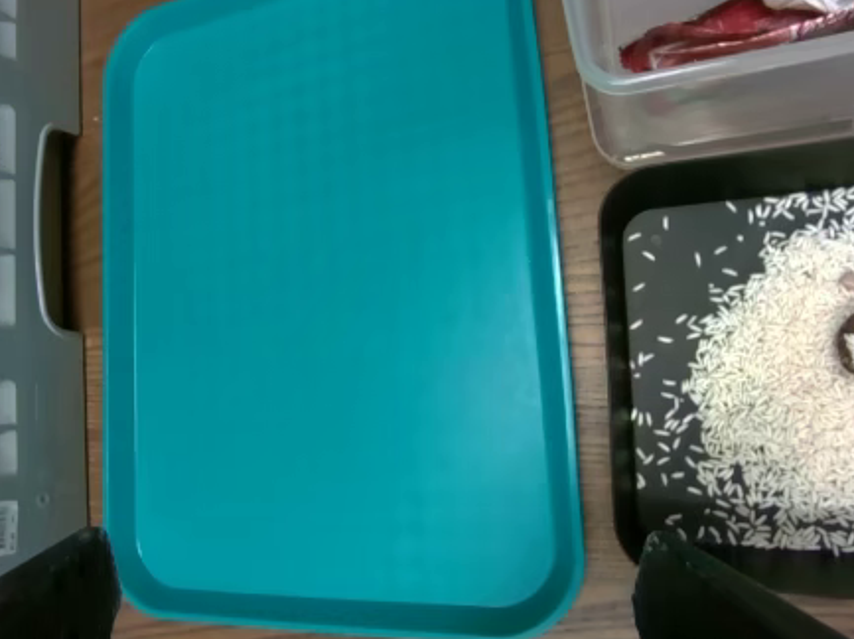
- Relative to my fingertips, how far to the side is the teal tray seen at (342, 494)?
- Left by 0.02m.
- How far in front of the end effector tip, along its axis, is the teal tray?
- 0.23m.
